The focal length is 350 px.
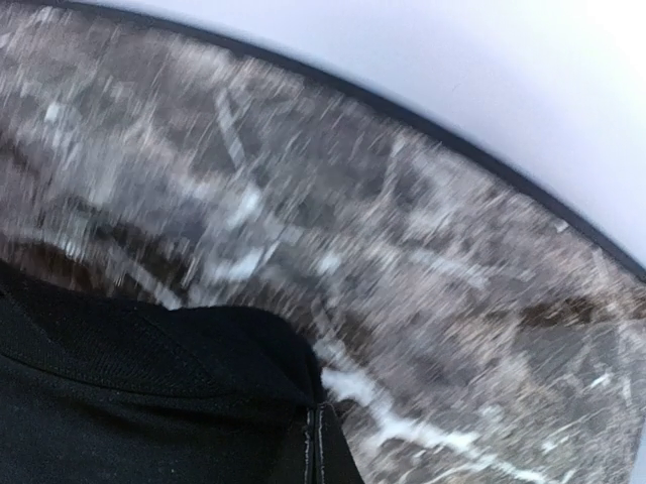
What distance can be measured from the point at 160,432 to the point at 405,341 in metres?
0.11

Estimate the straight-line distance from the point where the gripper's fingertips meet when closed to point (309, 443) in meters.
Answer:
0.02

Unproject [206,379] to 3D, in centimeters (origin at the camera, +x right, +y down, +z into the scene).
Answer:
(-4.1, 5.3, 12.2)

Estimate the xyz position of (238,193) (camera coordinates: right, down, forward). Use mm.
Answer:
(-33, -22, 147)

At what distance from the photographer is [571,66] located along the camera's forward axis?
126mm

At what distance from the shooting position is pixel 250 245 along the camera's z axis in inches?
5.63

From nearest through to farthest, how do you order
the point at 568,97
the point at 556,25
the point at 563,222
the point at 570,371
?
the point at 556,25, the point at 568,97, the point at 570,371, the point at 563,222

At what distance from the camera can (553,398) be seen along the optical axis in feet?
0.52

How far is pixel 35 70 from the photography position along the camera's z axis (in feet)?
0.45

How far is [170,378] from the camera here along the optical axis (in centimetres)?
12.0

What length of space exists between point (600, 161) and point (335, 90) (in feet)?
0.59

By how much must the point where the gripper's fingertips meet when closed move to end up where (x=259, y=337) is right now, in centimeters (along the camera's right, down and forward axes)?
(-2.2, -1.4, 4.1)

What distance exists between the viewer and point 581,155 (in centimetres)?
17.2

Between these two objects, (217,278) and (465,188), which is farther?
(465,188)

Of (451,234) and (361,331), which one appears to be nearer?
(361,331)

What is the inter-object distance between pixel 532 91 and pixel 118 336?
0.765 ft

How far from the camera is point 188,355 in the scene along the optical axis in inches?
4.84

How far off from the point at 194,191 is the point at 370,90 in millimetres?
115

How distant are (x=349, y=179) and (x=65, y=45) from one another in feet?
0.61

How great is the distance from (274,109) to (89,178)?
0.10 m

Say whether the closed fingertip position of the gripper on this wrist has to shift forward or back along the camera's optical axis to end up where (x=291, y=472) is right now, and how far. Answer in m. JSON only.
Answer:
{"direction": "back", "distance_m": 0.034}

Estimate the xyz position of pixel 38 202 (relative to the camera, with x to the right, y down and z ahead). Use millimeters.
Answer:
(-127, -19, 125)

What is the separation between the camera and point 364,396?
0.454ft

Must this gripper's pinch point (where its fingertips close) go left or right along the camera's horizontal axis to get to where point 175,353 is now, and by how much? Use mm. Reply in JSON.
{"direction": "left", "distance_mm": 54}

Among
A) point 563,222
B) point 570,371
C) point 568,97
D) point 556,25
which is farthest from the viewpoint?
point 563,222

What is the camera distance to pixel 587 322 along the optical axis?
0.18 meters
